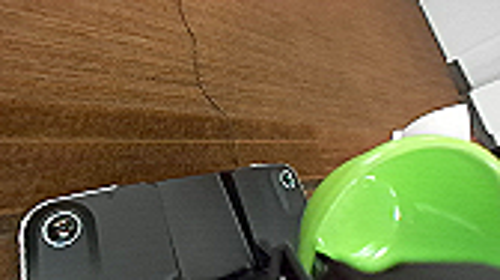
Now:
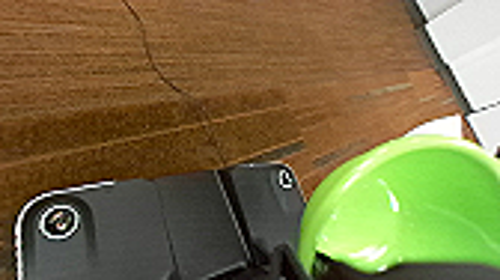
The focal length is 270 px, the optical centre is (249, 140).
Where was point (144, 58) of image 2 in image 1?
[192, 74]
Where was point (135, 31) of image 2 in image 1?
[189, 51]
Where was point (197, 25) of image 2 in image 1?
[244, 55]
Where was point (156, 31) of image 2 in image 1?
[206, 54]
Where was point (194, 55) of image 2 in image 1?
[236, 80]
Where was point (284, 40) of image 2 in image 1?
[322, 82]
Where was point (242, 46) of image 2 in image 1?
[281, 80]
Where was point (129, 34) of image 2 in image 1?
[183, 52]
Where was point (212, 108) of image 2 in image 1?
[243, 130]
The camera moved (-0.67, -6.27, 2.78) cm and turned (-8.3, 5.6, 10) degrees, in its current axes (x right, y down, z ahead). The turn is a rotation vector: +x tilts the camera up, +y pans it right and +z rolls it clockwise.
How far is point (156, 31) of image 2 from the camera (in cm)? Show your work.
In image 1: (206, 54)
Lens distortion: small
Without the rotation = (206, 54) rotated by (8.3, -5.6, -10) degrees = (156, 18)
Parallax in y = 18 − 31 = -13 px
Pixels from centre = 18 − 140 = -122 px
Depth = (focal length × move down − pixels from centre × move ahead) ÷ parallax = (270 × (-6.27) − (-122) × 2.78) ÷ (-13) = (-1692.9 − (-339.16)) ÷ (-13) = -1353.74 ÷ (-13) = 104.1 cm
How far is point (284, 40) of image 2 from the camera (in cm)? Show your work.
In image 1: (322, 82)
Lens distortion: small
Without the rotation = (322, 82) rotated by (8.3, -5.6, -10) degrees = (282, 31)
Parallax in y = 31 − 40 = -9 px, too small to triangulate
Estimated depth ≈ 158.2 cm
